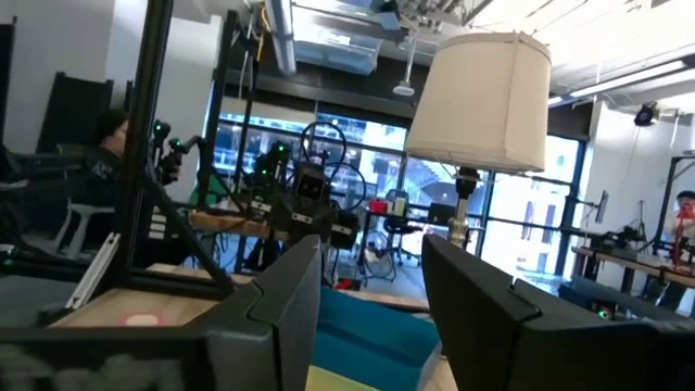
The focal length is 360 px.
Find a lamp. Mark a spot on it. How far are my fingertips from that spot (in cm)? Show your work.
Where the fingertips would meet: pixel (380, 253), depth ≈ 10.9 cm
Lamp: pixel (479, 128), depth ≈ 55.3 cm
Forward = object depth - fingertip depth = 55.3 - 10.9 = 44.4 cm
Right of the fingertips ≈ 19.8 cm
Down from the fingertips ≈ -12.0 cm
Distance = √(forward² + right² + down²) = √(44.4² + 19.8² + (-12.0)²) = 50.1 cm
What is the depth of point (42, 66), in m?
3.446
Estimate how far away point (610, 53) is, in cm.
354.8
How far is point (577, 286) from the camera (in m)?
3.150
